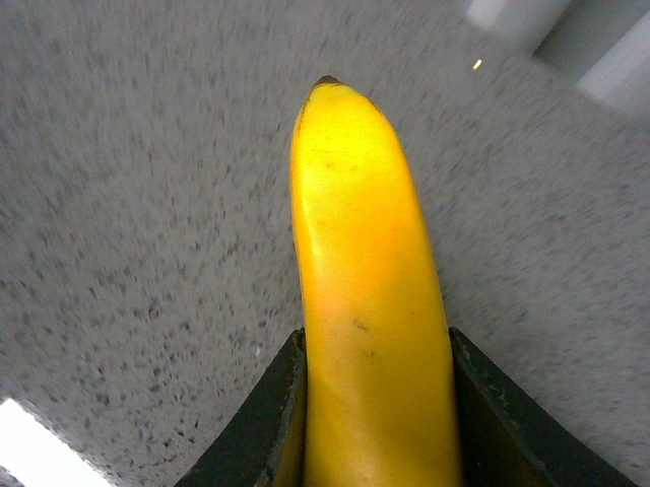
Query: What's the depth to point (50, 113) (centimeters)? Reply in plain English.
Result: Point (50, 113) sits about 17 cm away.
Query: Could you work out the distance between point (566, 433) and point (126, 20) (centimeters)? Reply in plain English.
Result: It's about 23 cm.
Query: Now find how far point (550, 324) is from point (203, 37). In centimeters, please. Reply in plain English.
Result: Close to 20 cm.
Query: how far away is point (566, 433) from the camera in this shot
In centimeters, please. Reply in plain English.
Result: Approximately 7 cm.
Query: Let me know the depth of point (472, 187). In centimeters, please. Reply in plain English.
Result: Depth: 18 cm.
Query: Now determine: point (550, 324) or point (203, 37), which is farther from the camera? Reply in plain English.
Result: The farther one is point (203, 37).
